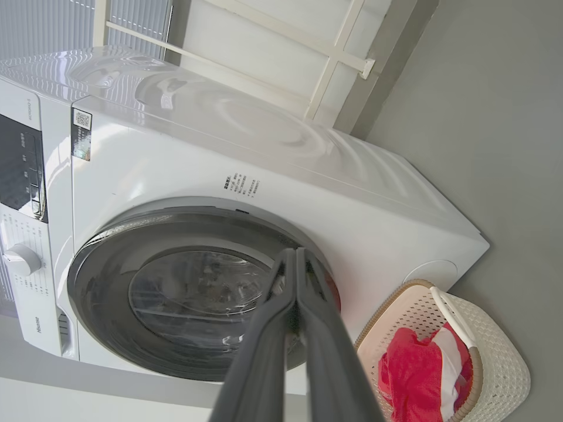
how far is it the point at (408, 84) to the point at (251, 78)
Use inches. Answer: Around 25.2 in
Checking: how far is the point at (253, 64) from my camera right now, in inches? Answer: Around 49.3 in
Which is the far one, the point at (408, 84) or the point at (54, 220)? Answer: The point at (408, 84)
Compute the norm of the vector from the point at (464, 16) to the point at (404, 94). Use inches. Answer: Around 11.4 in
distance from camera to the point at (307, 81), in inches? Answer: Around 51.5 in
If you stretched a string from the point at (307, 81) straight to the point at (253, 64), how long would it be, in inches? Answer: Around 9.6 in
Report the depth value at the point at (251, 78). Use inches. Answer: Around 50.9 in
